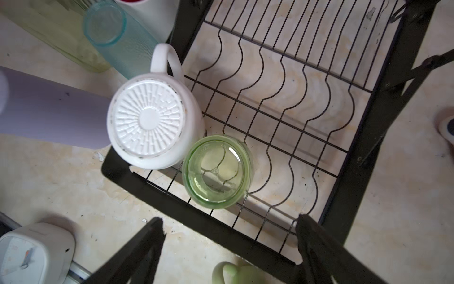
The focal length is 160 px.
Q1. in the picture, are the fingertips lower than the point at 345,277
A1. No.

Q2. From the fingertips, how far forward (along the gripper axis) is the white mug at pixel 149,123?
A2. Still 8.3cm.

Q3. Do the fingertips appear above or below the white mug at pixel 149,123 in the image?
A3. The fingertips appear below the white mug at pixel 149,123 in the image.

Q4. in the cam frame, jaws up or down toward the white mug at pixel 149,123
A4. It's up.

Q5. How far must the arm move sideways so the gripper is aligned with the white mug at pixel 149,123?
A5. Roughly 7.9cm to the left for the white mug at pixel 149,123.

